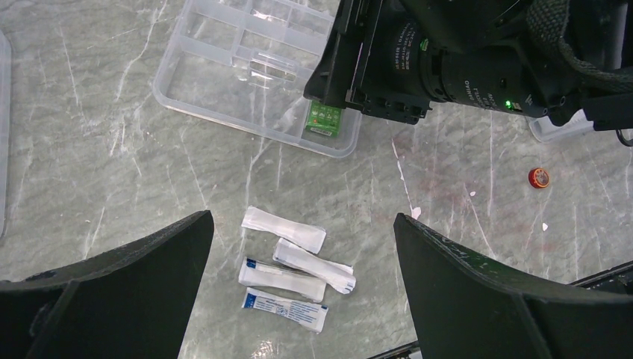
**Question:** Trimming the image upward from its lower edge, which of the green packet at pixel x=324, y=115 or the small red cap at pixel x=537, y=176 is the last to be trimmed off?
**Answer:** The green packet.

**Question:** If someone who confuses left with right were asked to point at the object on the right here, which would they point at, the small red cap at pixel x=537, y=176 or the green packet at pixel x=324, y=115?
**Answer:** The green packet.

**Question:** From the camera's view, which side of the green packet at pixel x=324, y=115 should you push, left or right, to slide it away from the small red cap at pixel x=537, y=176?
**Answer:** Right.

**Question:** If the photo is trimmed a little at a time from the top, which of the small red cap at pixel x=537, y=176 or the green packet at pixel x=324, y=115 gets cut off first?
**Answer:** The green packet.

